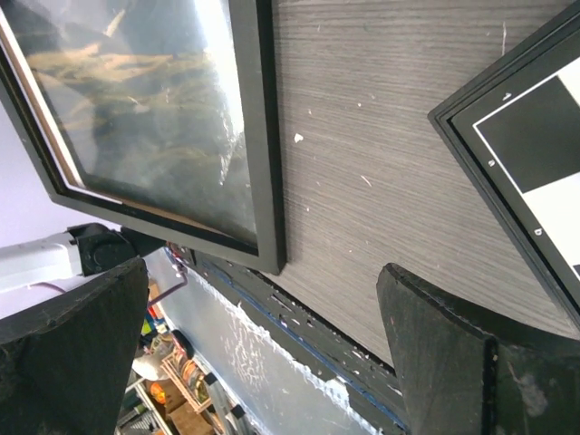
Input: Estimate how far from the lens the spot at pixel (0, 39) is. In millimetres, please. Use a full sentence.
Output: The range from the camera to the spot at pixel (0, 39) is 418mm.
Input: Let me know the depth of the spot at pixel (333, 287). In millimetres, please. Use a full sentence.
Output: The distance from the camera to the spot at pixel (333, 287) is 355mm.
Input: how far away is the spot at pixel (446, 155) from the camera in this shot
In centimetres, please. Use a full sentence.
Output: In camera coordinates, the spot at pixel (446, 155) has a depth of 21.0cm.
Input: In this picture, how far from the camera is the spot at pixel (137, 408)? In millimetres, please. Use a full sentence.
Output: The depth of the spot at pixel (137, 408) is 4275mm.
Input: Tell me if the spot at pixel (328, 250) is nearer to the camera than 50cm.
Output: yes
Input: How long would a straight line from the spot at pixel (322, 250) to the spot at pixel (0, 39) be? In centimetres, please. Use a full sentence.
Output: In the real scene, the spot at pixel (322, 250) and the spot at pixel (0, 39) are separated by 42.4cm, point to point.
